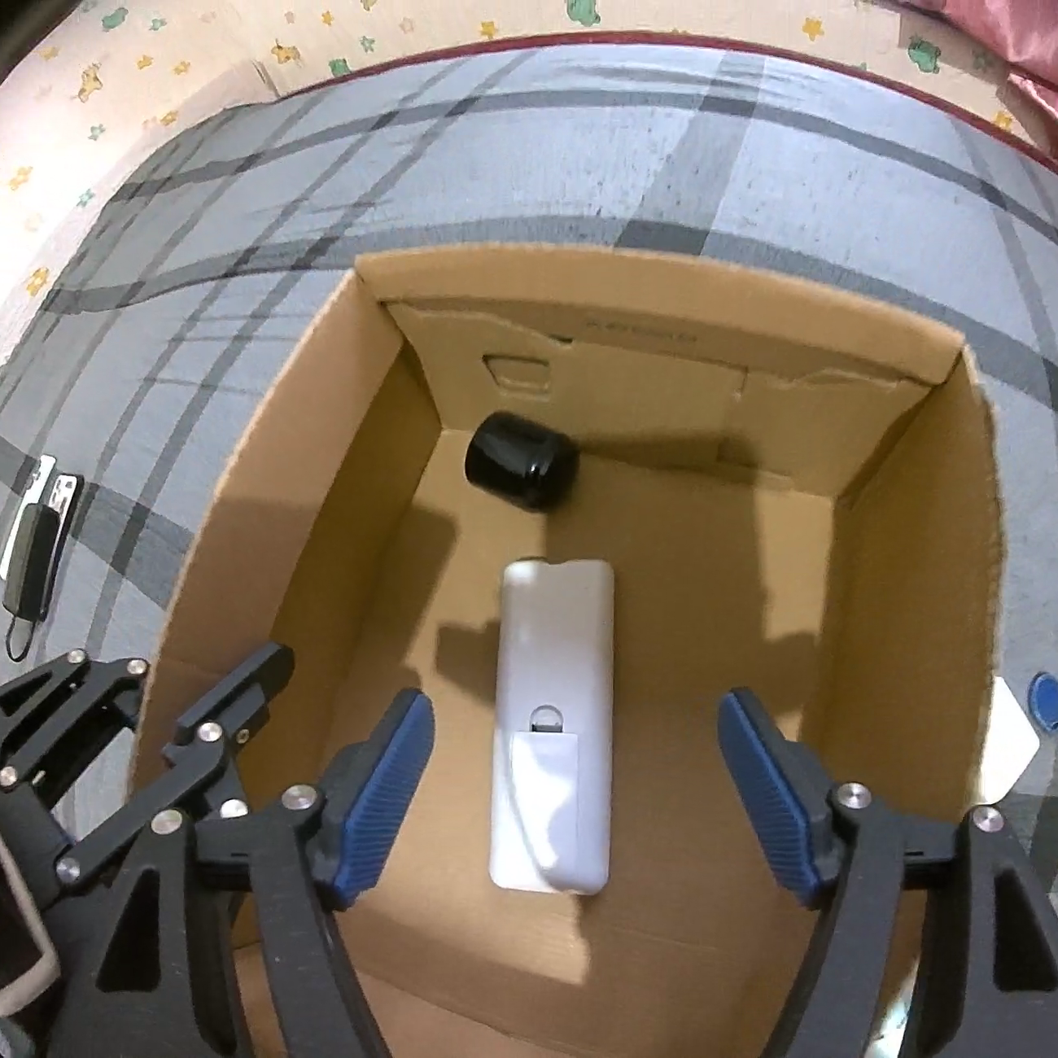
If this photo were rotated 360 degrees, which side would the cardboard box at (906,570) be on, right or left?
right

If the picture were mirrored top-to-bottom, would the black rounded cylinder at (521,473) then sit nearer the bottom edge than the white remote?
yes

